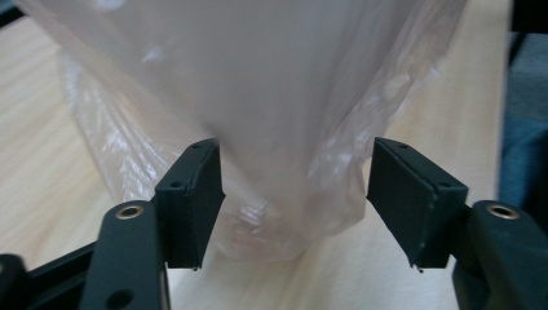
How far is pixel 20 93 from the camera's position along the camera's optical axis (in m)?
0.290

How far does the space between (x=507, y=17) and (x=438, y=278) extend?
0.963 ft

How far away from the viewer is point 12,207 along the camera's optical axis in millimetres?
202

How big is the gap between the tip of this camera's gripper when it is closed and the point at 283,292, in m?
0.075

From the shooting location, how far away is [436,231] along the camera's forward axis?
7.5cm

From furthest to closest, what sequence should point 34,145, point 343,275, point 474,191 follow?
point 34,145 > point 474,191 > point 343,275

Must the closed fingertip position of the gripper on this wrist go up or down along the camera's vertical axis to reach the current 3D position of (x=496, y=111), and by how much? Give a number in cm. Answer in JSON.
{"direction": "up", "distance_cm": 4.1}

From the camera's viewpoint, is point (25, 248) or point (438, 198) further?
point (25, 248)

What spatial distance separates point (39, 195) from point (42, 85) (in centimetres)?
15.5

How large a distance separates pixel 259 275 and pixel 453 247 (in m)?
0.108

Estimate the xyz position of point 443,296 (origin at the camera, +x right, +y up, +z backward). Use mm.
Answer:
(86, -72, -141)

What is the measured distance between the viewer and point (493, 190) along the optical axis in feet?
0.565

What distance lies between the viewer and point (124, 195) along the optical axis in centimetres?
18.6

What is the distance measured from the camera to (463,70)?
24.3 centimetres

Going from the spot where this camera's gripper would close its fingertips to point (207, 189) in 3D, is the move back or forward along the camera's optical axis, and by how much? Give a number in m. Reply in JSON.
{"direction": "back", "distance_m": 0.025}

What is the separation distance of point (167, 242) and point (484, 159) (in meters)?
0.204

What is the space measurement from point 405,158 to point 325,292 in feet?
0.308

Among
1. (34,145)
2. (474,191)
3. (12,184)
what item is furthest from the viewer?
(34,145)

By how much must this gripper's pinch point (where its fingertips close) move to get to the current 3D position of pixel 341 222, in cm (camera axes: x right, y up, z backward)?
(3.0, -3.2, -4.8)

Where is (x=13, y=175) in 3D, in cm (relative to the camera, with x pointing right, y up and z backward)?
(-20.7, -1.6, -22.1)

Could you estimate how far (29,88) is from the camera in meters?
0.294

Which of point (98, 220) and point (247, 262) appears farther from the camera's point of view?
point (98, 220)

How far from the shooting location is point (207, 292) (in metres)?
0.153

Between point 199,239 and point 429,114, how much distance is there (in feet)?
0.669

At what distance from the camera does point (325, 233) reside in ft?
0.526

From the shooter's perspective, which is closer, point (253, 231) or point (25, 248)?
point (253, 231)

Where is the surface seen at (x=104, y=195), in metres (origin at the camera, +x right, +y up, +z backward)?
(-0.122, -0.029, -0.200)
